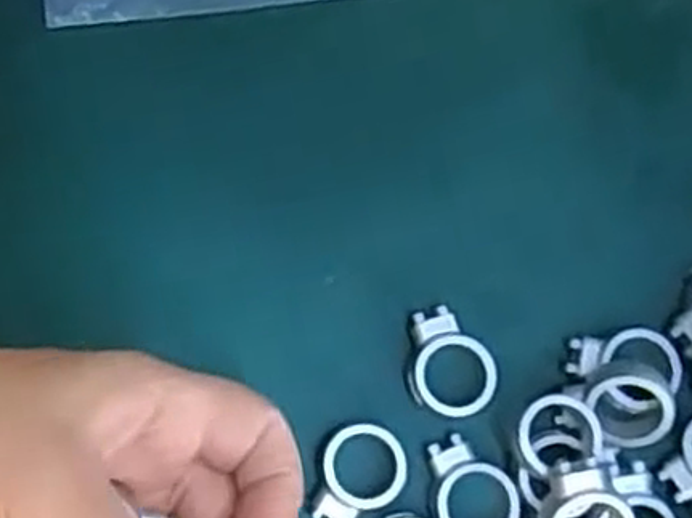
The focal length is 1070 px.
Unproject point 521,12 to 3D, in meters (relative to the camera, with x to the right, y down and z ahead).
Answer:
(0.058, -0.084, 0.375)

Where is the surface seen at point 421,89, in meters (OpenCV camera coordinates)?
(0.024, -0.057, 0.365)

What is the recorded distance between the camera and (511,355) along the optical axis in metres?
0.353

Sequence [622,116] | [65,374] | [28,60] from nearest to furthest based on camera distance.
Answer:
[65,374] → [28,60] → [622,116]

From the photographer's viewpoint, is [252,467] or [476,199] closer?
[252,467]

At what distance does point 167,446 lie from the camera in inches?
10.90

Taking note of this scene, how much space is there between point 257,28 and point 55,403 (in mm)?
161

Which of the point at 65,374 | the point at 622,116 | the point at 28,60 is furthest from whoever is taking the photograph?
the point at 622,116

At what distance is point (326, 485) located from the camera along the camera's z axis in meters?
0.331

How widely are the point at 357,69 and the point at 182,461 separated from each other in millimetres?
150

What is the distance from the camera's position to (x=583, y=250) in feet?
1.197

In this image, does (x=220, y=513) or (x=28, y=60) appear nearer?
(x=220, y=513)

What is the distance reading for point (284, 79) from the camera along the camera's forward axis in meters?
0.360

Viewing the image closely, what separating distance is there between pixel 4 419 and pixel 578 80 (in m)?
0.226

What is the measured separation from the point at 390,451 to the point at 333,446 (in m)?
0.018

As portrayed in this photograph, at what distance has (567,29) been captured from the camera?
0.376 meters

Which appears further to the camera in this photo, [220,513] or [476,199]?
[476,199]

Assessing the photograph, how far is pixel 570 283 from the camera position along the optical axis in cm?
36.2

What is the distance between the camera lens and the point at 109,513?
0.769 ft

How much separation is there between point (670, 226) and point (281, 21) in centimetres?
14.5

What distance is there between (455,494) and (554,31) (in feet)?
0.520

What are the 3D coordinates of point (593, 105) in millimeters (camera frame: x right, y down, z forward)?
(81, -52, 375)

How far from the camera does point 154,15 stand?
0.354m
